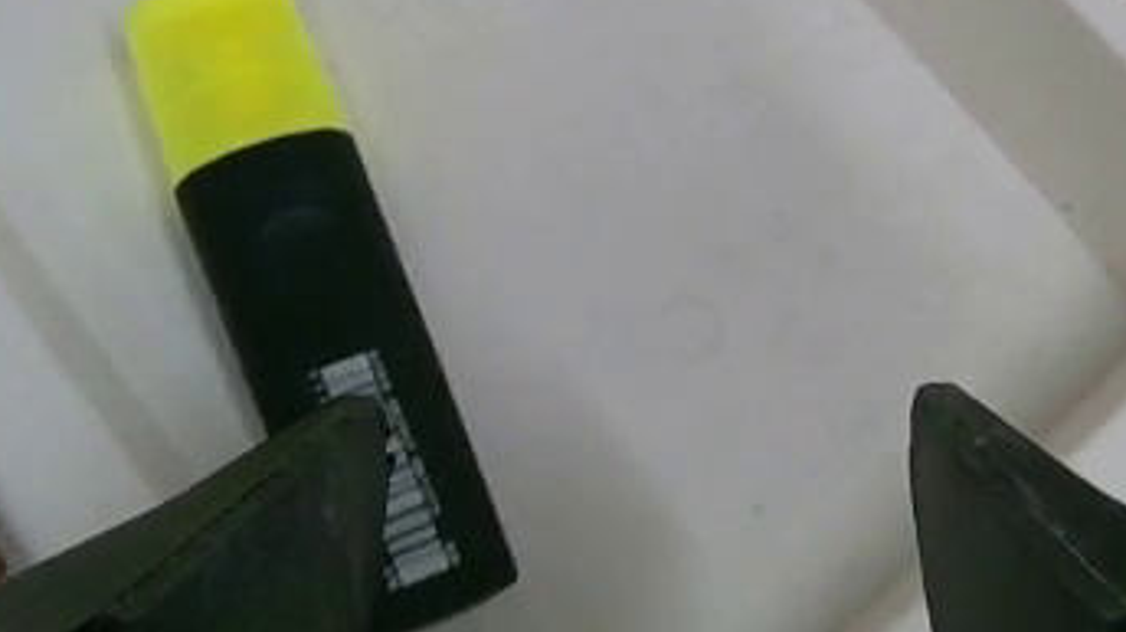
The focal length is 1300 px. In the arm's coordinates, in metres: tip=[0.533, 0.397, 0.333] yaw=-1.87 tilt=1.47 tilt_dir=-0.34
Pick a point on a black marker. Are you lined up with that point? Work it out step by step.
Black marker: at (270, 178)
Where the gripper would land if it went straight down: (535, 568)
Error right in the picture ≈ -0.047 m
Error up in the picture ≈ 0.046 m
Picture right, in the arm's axes = (cos(yaw), sin(yaw)) = (cos(-1.87), sin(-1.87)) = (-0.295, -0.956)
Picture up, in the arm's axes = (-sin(yaw), cos(yaw)) = (0.956, -0.295)
Move = error right × picture right + error up × picture up = -0.047 × (-0.295, -0.956) + 0.046 × (0.956, -0.295) = (0.058, 0.031) m
Goal = tip + move = (0.533, 0.397) + (0.058, 0.031) = (0.591, 0.428) m
Distance to move = √(0.058² + 0.031²) = 0.066 m
Lined up (within 0.02 m)? 0.066 ≥ 0.02, so no
